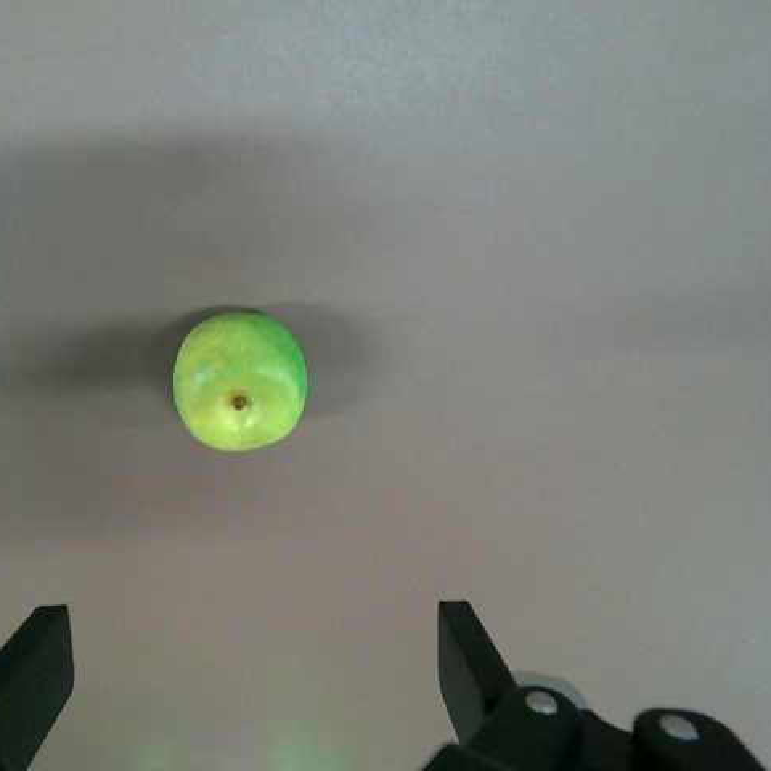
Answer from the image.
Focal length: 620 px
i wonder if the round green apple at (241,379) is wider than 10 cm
Nope.

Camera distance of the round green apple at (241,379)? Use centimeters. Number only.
34.5

